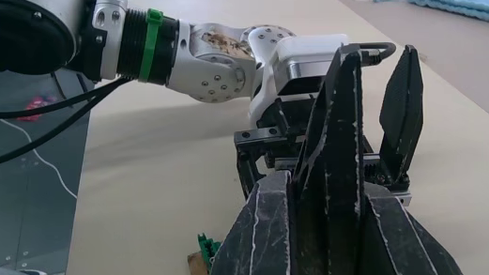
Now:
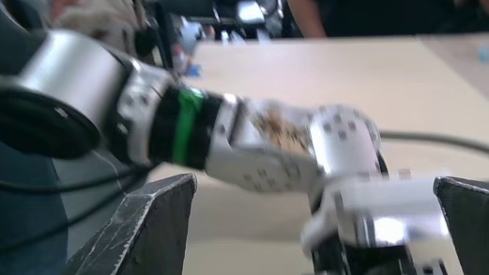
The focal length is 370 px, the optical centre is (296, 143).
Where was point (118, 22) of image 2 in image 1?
out of view
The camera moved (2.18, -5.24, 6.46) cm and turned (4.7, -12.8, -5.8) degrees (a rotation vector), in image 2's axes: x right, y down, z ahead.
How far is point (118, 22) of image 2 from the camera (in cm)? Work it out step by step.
In image 1: out of view, so can't triangulate
Depth: about 119.5 cm
